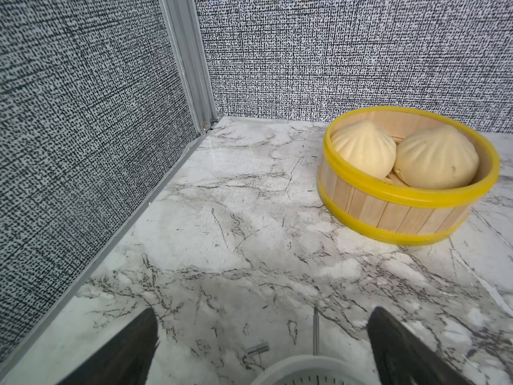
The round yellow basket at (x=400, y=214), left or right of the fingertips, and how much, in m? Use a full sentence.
Lining my fingers up with the round yellow basket at (x=400, y=214) takes a sideways move of 0.128 meters right.
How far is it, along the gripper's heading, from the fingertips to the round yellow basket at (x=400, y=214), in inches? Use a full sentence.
The along-axis distance from the fingertips to the round yellow basket at (x=400, y=214) works out to 4.1 inches.
